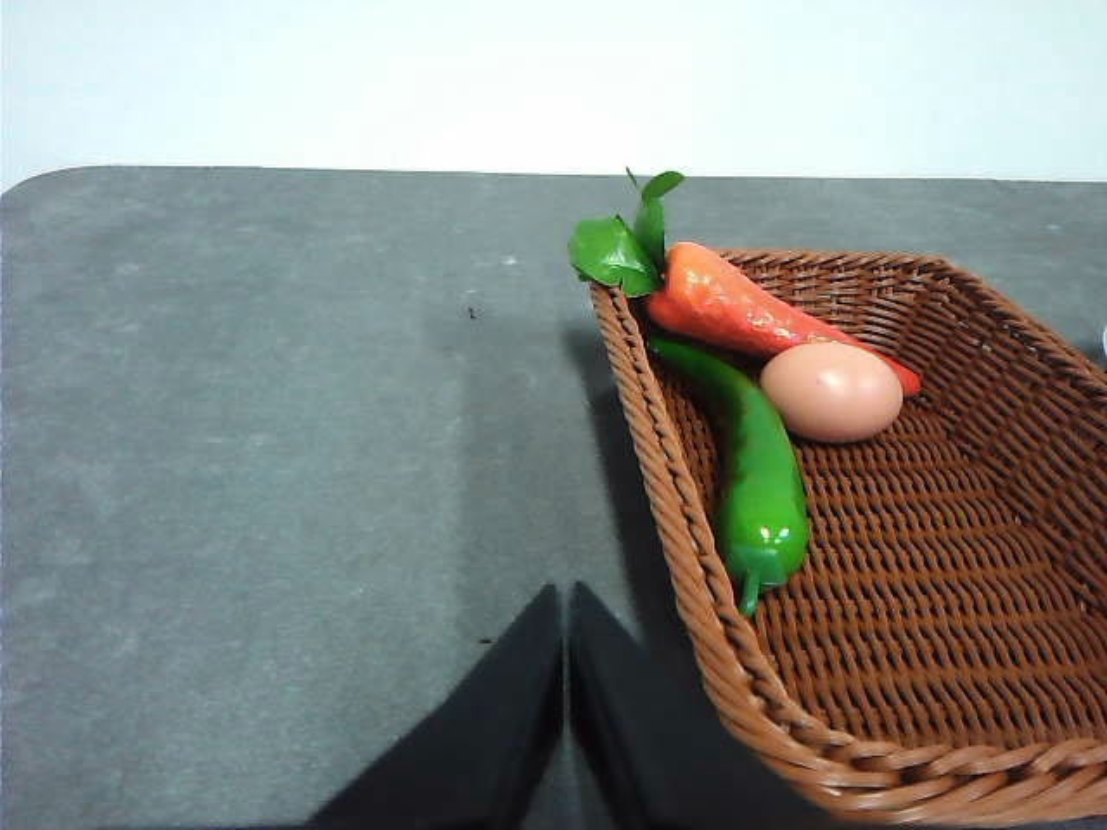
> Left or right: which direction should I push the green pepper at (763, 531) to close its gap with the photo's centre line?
left
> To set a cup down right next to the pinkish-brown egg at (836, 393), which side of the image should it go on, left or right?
right
